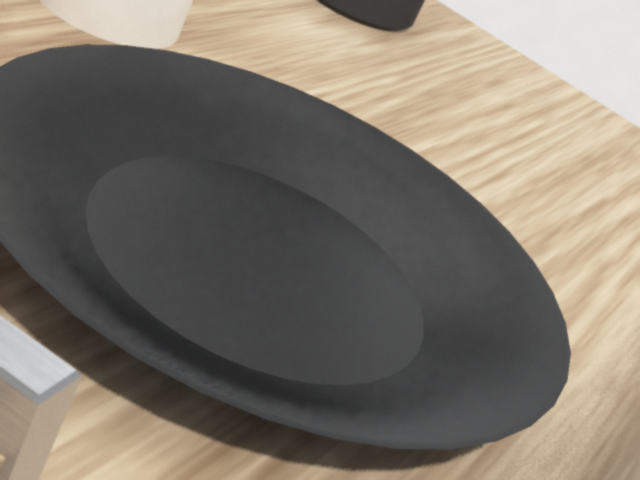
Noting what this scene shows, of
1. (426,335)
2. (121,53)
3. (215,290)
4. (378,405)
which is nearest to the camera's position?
(378,405)

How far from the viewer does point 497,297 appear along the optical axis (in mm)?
446

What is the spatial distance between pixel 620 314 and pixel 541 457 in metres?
0.137

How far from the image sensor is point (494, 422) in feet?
1.187

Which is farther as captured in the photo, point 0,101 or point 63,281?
point 0,101

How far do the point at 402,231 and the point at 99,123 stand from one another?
0.128 m

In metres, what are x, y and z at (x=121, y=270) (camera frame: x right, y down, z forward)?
(-0.064, 0.010, 0.378)

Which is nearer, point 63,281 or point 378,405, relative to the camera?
point 63,281

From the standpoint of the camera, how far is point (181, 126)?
1.535ft

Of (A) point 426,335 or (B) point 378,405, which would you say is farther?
(A) point 426,335

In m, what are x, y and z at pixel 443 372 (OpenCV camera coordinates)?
(0.042, 0.045, 0.401)

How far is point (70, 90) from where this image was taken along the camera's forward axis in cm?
43.5

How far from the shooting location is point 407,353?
16.10 inches

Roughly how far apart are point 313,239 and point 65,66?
0.114 meters

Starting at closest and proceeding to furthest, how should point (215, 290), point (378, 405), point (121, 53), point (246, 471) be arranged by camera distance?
point (246, 471)
point (378, 405)
point (215, 290)
point (121, 53)

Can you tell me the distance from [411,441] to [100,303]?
9.8cm

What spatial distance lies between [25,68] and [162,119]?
0.062 metres

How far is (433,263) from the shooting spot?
0.462 metres

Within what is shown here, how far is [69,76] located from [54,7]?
0.101 m

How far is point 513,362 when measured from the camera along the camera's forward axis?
407 mm

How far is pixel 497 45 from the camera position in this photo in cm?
77.6

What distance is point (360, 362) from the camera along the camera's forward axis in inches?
15.44

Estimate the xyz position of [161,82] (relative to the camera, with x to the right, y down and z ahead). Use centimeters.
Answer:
(-6.4, -6.3, 47.2)
